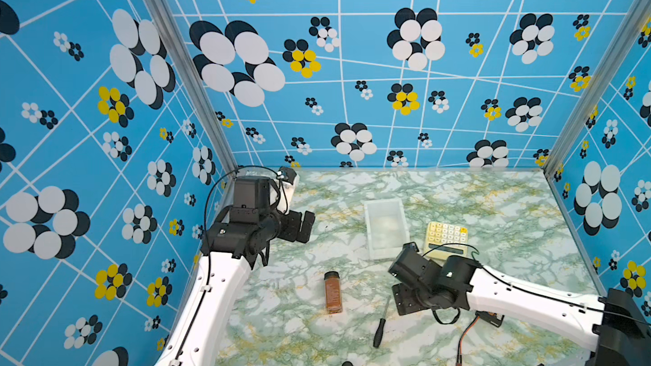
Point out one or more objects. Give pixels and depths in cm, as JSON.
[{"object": "brown spice bottle", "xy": [333, 283], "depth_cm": 91.0}]
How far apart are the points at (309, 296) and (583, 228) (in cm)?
88.5
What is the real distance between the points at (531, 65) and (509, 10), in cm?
18.3
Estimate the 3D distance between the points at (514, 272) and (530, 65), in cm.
60.1
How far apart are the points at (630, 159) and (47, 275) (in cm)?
130.3
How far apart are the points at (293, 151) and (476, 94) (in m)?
0.66
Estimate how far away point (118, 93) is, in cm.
71.4
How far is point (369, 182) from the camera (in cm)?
119.5
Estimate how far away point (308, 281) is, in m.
0.95
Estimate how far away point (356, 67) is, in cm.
96.3
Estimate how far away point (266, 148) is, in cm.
119.5
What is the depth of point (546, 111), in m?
1.07
